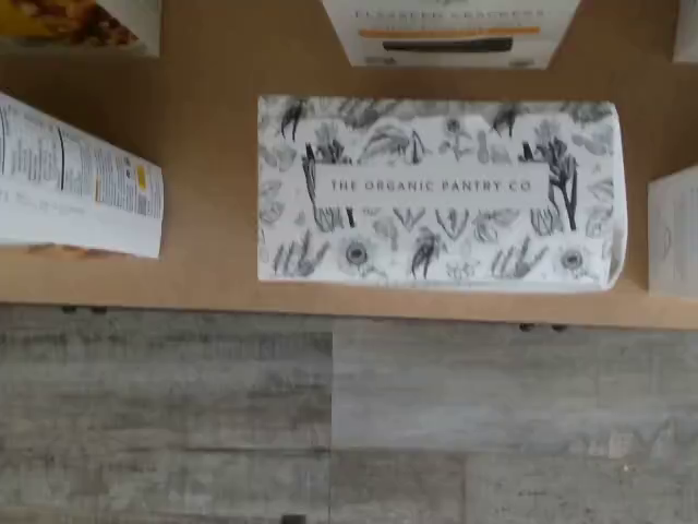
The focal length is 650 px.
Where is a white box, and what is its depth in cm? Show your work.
Location: (432, 33)
Edge pixels: (338, 34), (564, 34)
Apparent size = 564 - 338 = 226 px
Actual size ≈ 11.7 cm
Depth = focal length · actual size / apparent size = 650 · 11.7 / 226 = 33.7 cm
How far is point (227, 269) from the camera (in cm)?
41.8
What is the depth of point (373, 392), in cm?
47.9
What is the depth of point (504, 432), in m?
0.468
